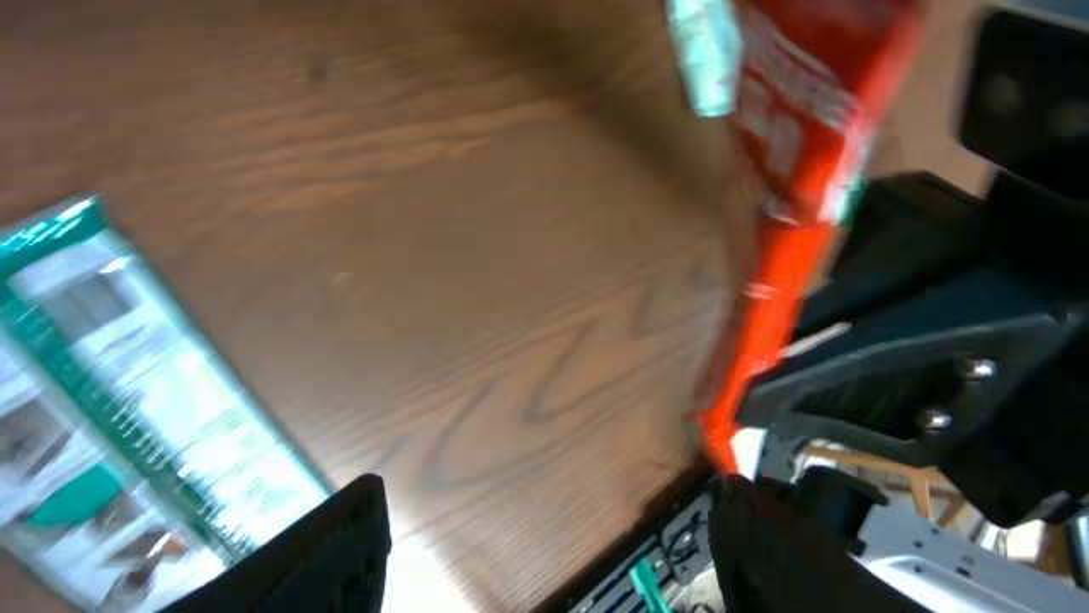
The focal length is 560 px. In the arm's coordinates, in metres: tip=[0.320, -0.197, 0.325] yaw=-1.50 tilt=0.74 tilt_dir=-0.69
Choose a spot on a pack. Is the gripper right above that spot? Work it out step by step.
Pack: at (118, 409)
Going straight down, the gripper lands at: (288, 376)
Error right in the picture ≈ -0.091 m
Error up in the picture ≈ -0.016 m
Picture right, in the arm's axes = (cos(yaw), sin(yaw)) = (cos(-1.50), sin(-1.50)) = (0.071, -0.997)
Picture up, in the arm's axes = (-sin(yaw), cos(yaw)) = (0.997, 0.071)
Move = error right · picture right + error up · picture up = -0.091 · (0.071, -0.997) + (-0.016) · (0.997, 0.071) = (-0.022, 0.090) m
New position = tip + move = (0.320, -0.197) + (-0.022, 0.090) = (0.298, -0.107) m
Distance to move = √((-0.022)² + 0.090²) = 0.093 m
Lined up (within 0.02 m)? 0.093 ≥ 0.02, so no
